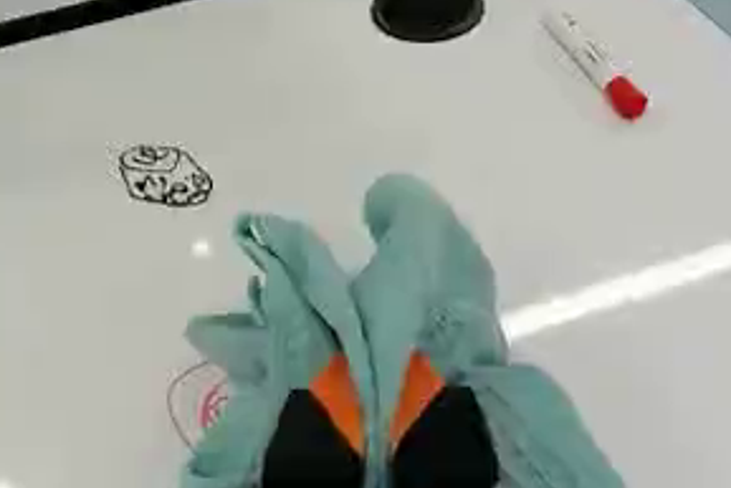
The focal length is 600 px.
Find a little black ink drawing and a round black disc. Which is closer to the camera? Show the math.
Little black ink drawing: at (165, 173), depth ≈ 39.8 cm
Round black disc: at (428, 11), depth ≈ 47.5 cm
Compare the depths: 39.8 < 47.5
Closer: little black ink drawing
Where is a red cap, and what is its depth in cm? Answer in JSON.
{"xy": [628, 102], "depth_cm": 39.1}
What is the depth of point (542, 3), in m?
0.47
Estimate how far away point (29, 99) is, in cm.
44.8
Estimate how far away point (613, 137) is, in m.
0.39
